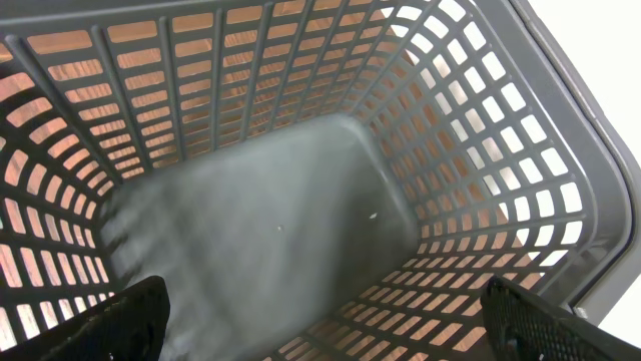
The spot at pixel [411, 21] is at a depth of 35 centimetres.
The depth of the spot at pixel [307, 234] is 41 centimetres.
The spot at pixel [71, 171] is at a depth of 28 centimetres.
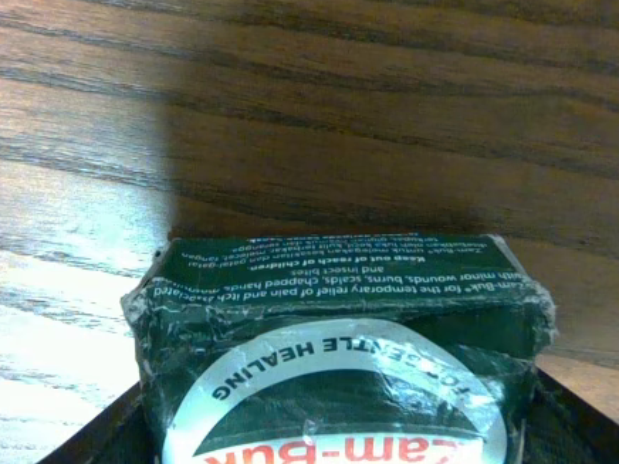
The spot at pixel [439, 273] is at a depth of 7 centimetres.
The depth of the spot at pixel [81, 253] is 9 centimetres.
The spot at pixel [490, 288] is at a depth of 7 centimetres.
